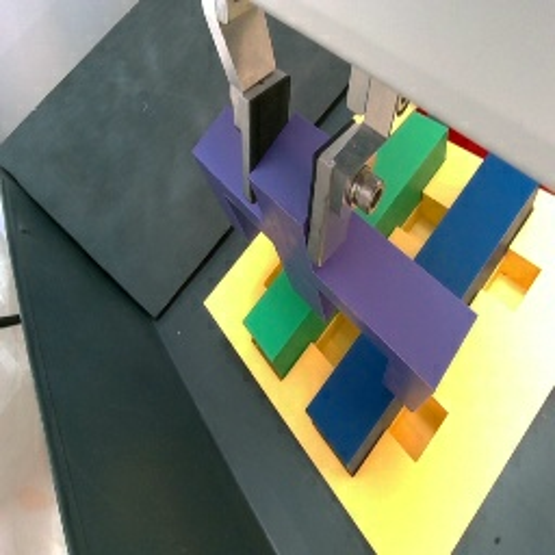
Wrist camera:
Prompt: Roughly how much farther back than point (356, 302) is point (230, 519)?
Response: 0.097 meters

Prompt: Roughly how much farther back than point (248, 139) is point (269, 389)?
Response: 0.117 meters

Prompt: Roughly how much farther back than point (252, 115) is point (44, 347)?
Response: 0.102 meters

Prompt: Report the depth value at point (63, 263).
Response: 0.340 meters

Prompt: How far is point (356, 302) located from point (63, 263)?
Response: 0.306 meters

